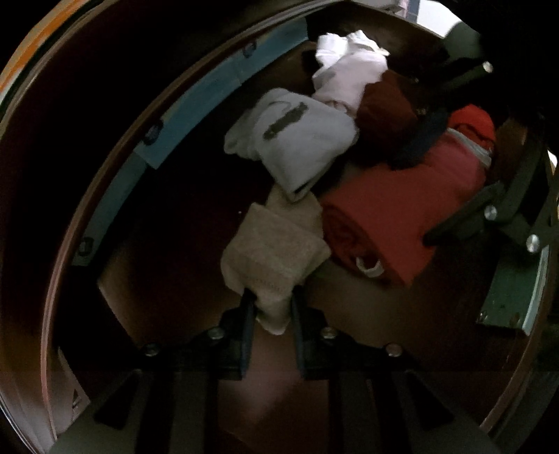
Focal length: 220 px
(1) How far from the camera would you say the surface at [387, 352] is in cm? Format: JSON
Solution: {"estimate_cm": 6.2}
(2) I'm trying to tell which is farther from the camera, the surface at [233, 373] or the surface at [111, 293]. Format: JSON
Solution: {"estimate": "surface at [111, 293]"}
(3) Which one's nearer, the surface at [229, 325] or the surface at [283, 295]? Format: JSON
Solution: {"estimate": "surface at [229, 325]"}
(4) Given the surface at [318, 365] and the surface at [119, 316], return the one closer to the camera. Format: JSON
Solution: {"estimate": "surface at [318, 365]"}
